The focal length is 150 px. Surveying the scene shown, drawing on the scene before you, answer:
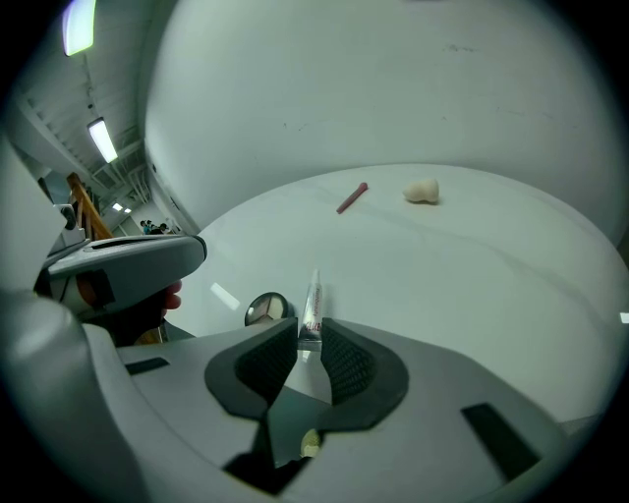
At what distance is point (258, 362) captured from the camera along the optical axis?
0.064 meters

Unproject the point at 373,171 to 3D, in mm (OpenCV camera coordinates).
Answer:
(182, -222, 383)

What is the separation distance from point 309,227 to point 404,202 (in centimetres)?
17.6

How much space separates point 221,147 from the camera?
71.2 centimetres

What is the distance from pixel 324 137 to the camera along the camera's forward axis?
0.439 metres

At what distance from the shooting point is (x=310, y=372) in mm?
100

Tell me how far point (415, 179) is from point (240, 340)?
408 millimetres

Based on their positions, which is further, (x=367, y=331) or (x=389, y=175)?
(x=389, y=175)

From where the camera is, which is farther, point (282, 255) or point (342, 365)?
point (282, 255)

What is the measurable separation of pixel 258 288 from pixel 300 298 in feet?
0.222

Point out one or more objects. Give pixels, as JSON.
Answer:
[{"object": "slim clear tube", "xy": [314, 300]}]

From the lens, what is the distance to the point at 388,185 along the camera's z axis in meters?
0.295

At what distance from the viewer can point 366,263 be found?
0.167m

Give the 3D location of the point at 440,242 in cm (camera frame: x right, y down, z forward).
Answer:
(16.0, -0.7, 14.9)

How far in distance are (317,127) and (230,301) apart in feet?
1.835

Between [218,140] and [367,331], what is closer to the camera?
[367,331]

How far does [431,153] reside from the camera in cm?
30.7

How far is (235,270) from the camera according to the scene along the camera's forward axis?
244mm
